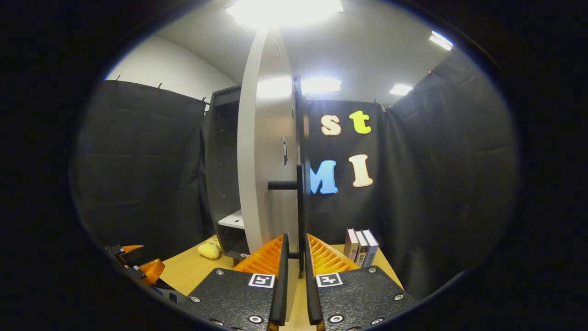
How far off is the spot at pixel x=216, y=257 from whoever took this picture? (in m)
0.554 m
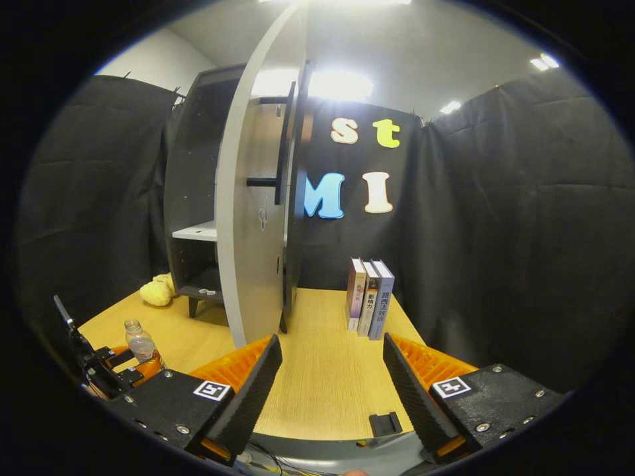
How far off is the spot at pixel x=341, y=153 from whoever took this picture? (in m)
1.166 m
